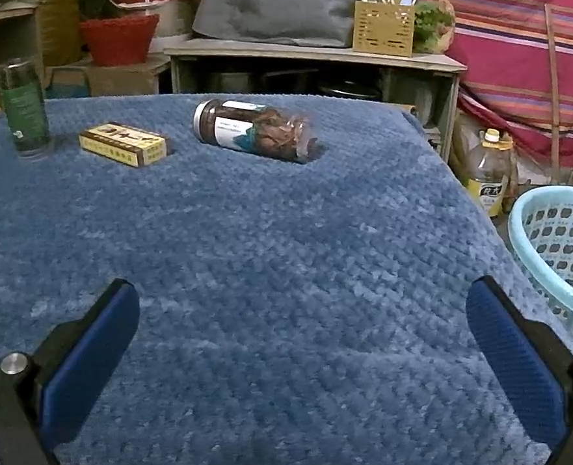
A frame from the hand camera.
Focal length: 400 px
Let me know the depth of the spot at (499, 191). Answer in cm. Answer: Approx. 120.1 cm.
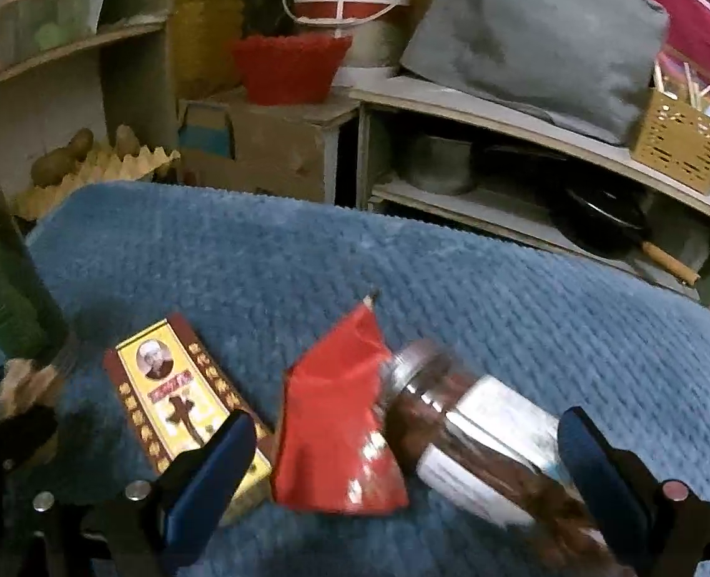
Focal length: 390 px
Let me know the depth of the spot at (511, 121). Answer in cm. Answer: Approx. 53.7 cm.
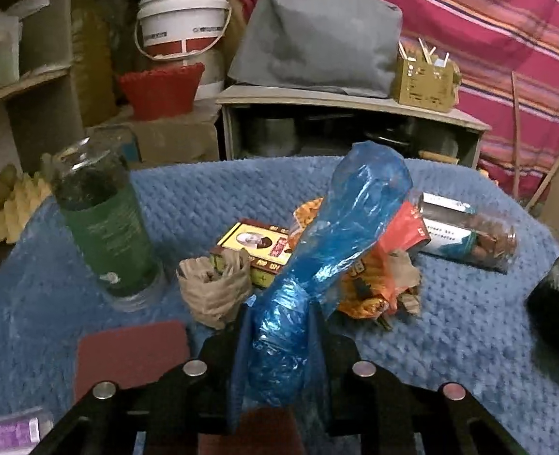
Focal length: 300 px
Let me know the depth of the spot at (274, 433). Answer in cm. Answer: Approx. 13.0 cm.
